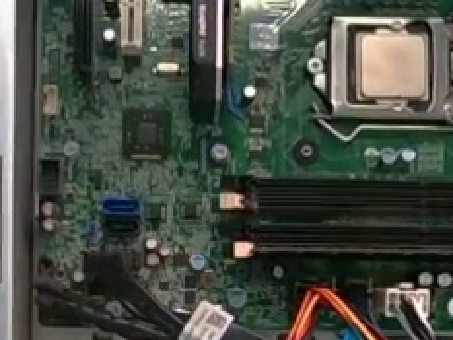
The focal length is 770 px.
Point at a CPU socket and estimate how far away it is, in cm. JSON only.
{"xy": [387, 72], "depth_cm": 34.4}
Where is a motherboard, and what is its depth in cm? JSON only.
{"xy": [310, 12], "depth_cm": 34.7}
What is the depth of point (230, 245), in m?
0.344
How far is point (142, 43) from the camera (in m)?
0.336
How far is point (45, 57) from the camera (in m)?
0.344
